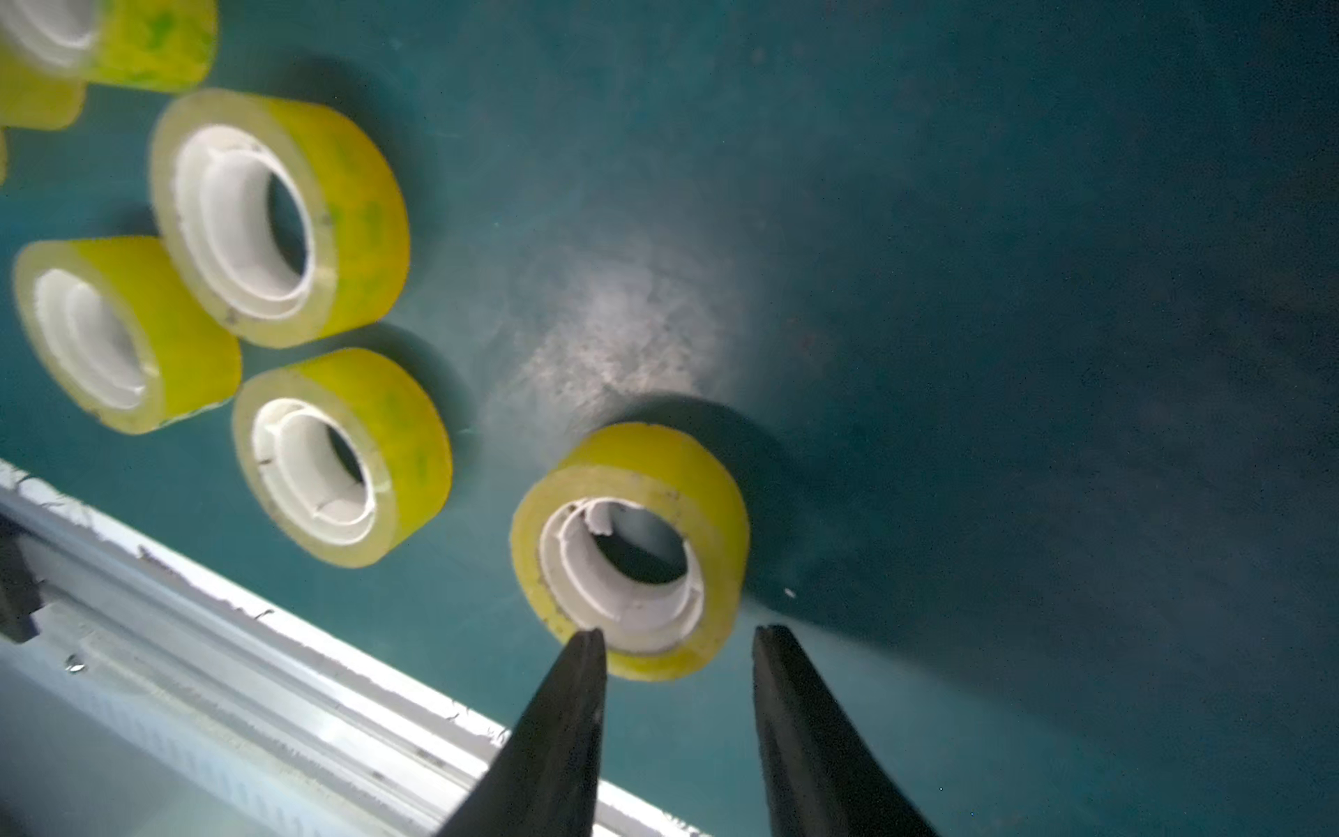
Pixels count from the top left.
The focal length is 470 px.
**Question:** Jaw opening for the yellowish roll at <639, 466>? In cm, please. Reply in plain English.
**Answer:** A grasp on the yellowish roll at <639, 466> requires a jaw opening of about 4.5 cm.

